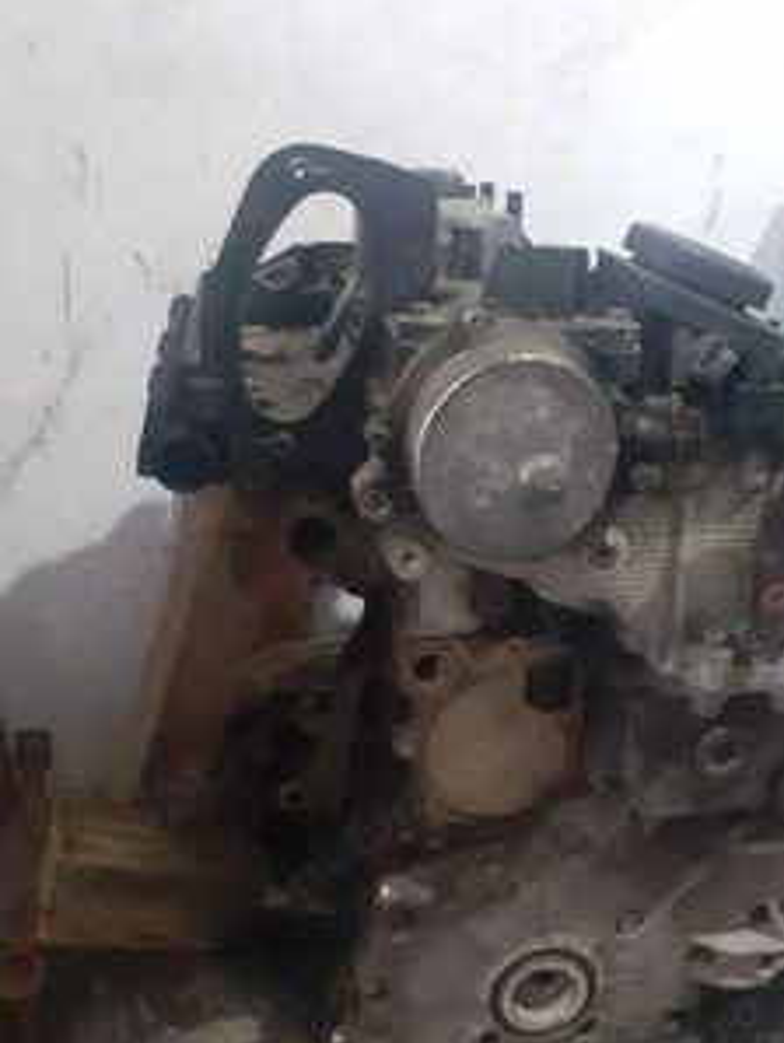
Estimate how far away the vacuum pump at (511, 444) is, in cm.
50.2
